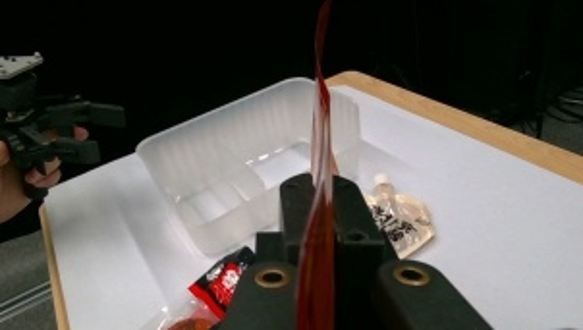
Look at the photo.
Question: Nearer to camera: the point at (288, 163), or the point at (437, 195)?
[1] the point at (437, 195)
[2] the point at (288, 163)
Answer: 1

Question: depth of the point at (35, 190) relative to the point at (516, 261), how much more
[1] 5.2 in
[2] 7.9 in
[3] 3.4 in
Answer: 3

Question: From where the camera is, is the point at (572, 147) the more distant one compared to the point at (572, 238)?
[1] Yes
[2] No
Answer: 1

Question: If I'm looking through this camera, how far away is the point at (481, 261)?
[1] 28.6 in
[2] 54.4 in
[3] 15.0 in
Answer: 3

